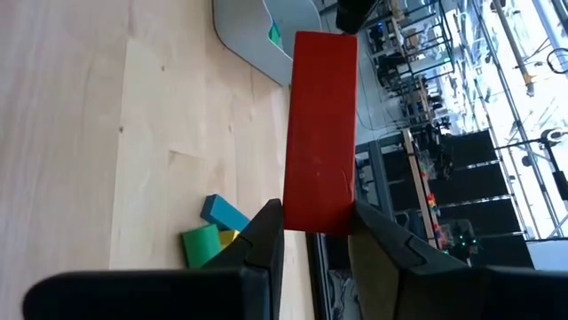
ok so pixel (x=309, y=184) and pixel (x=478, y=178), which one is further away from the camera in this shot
pixel (x=478, y=178)

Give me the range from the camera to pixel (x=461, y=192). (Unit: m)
3.5 m

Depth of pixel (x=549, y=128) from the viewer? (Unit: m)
3.4 m

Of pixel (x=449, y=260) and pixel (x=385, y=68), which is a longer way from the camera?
pixel (x=385, y=68)

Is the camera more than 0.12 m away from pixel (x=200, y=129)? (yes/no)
yes

